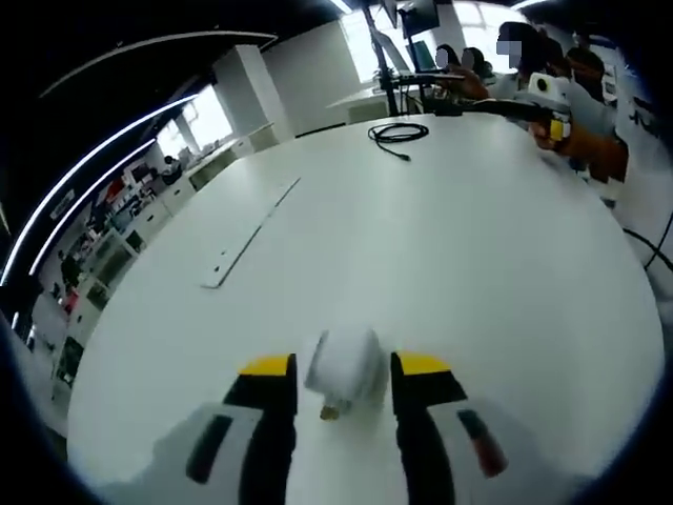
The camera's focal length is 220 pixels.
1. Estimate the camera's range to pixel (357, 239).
25.4 cm.
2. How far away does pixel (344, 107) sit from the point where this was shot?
180.9 cm.
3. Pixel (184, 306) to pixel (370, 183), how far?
34.7 cm.
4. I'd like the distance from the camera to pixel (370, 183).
34.2 cm.
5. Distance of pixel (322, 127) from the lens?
459.8 cm.
